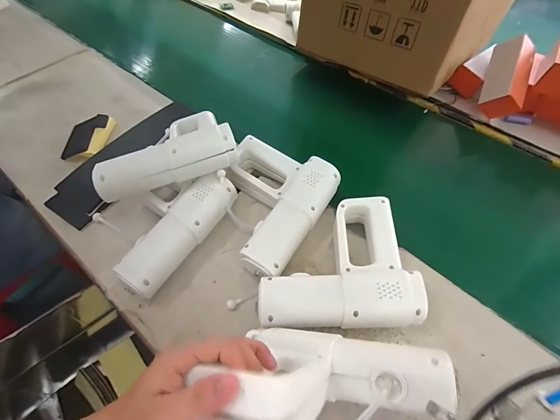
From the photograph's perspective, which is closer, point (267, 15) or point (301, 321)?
point (301, 321)

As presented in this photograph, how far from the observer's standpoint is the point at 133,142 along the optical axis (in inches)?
24.11

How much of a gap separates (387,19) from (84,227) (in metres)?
0.706

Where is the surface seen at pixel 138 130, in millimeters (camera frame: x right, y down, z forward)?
(-294, -165, 617)

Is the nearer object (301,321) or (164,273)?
(301,321)

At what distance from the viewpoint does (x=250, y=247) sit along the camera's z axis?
1.410 ft

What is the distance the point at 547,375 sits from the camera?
135mm

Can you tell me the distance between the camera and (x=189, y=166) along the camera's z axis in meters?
0.446

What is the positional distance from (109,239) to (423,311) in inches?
19.22

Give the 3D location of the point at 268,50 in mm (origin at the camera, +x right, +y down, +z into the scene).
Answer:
(-36, -488, 913)

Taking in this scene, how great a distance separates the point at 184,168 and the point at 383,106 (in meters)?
0.660

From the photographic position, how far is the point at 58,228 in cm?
47.8

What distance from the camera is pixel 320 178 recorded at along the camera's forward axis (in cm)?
48.4

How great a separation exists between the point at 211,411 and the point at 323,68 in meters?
0.884

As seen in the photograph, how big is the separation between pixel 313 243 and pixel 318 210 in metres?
0.055

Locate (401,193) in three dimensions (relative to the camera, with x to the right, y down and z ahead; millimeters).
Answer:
(357, -50, 907)

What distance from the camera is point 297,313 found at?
387 mm

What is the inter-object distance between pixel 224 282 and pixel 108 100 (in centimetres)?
54.3

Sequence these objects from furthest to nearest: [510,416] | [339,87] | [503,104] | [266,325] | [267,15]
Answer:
[267,15], [339,87], [503,104], [266,325], [510,416]

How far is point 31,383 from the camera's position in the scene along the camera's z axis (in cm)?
85.2

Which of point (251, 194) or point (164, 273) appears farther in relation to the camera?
point (251, 194)

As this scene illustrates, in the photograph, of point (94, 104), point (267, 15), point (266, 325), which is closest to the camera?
point (266, 325)

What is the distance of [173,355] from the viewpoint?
0.766 ft
